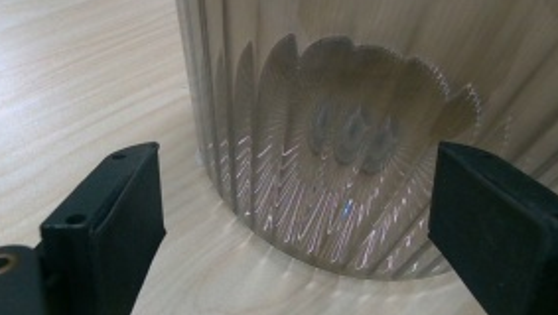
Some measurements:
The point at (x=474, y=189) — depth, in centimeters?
8.0 cm.
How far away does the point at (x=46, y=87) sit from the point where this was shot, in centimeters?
23.7 cm.
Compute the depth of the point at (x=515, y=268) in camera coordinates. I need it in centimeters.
7.2 cm.
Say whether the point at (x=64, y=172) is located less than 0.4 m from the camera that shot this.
Yes.
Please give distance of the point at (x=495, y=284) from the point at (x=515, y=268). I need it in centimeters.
0.7 cm.
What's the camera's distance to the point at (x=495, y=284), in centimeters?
7.7 cm.
